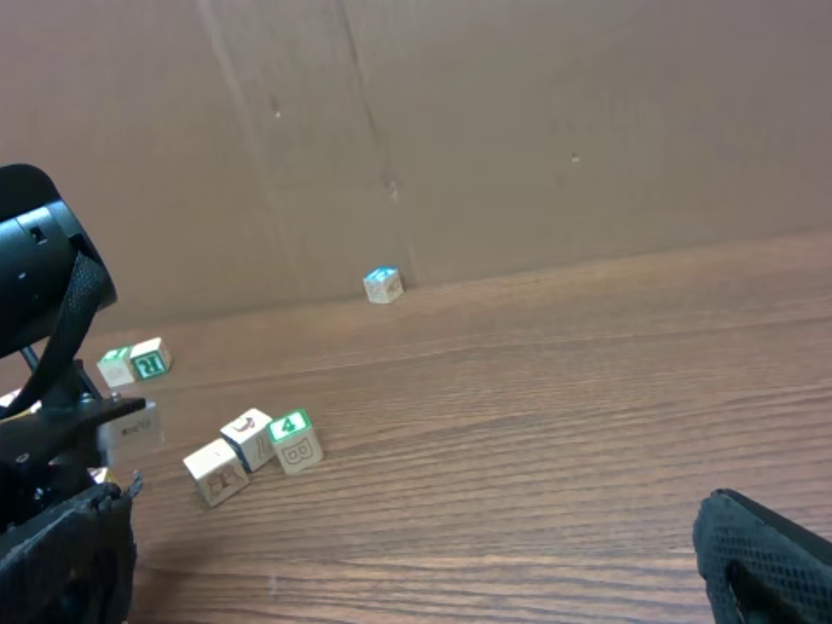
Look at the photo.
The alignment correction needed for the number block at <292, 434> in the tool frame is 9.8 cm to the left and 17.3 cm down.
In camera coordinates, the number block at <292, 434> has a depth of 39.5 cm.
